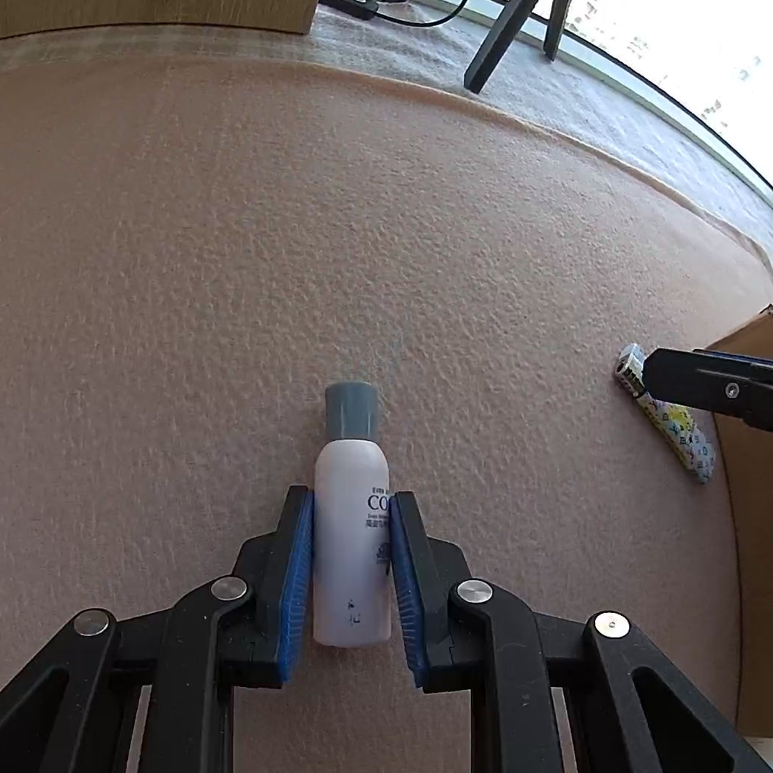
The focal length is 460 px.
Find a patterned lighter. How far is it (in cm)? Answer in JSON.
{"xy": [675, 419], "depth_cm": 17.6}
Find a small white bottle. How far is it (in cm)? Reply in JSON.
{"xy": [350, 576], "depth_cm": 10.6}
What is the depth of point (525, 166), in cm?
22.6
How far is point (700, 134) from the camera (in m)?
0.425
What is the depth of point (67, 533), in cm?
10.4
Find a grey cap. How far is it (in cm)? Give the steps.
Pixel: (350, 402)
Endpoints: (352, 381), (352, 438)
Apparent span = 438 - 381 = 57 px
Real span ≈ 1.6 cm
Distance = focal length × real span / apparent span = 460 × 1.6 / 57 = 12.9 cm
